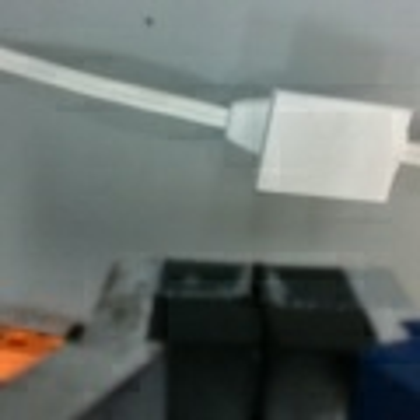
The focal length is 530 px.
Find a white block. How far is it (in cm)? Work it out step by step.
Position in the image: (320, 145)
Opposite edges: (267, 140), (399, 159)
Span in pixels = sqrt((399 - 267)**2 + (159 - 140)**2) = 133 px
Physical span ~ 4.2 cm
Depth = focal length * physical span / span in pixels = 530 * 4.2 / 133 = 16.7 cm
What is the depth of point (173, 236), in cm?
19.8
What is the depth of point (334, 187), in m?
0.166
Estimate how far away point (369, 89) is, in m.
0.179
